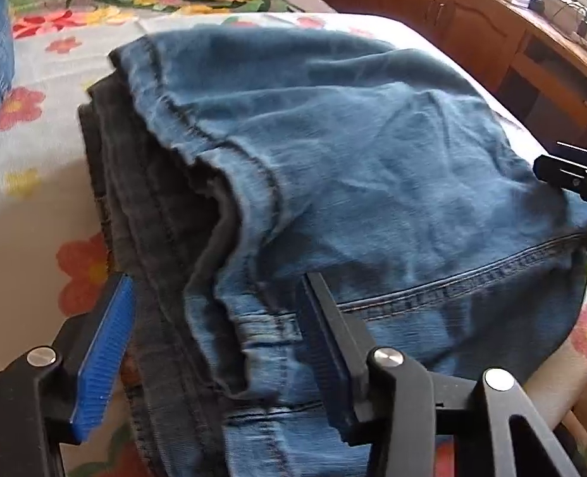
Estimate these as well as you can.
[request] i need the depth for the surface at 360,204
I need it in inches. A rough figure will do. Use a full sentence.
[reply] Along the camera's viewing axis, the surface at 360,204 is 7 inches out.
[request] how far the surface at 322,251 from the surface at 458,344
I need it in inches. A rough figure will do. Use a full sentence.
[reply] Taking depth into account, the surface at 322,251 and the surface at 458,344 are 3 inches apart.
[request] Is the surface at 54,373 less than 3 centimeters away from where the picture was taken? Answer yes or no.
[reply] No.
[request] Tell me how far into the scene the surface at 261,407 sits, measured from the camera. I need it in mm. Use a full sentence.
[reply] Along the camera's viewing axis, the surface at 261,407 is 128 millimeters out.
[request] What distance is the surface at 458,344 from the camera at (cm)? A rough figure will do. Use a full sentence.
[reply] In camera coordinates, the surface at 458,344 has a depth of 18 centimeters.
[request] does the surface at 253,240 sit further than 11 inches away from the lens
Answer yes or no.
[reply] No.
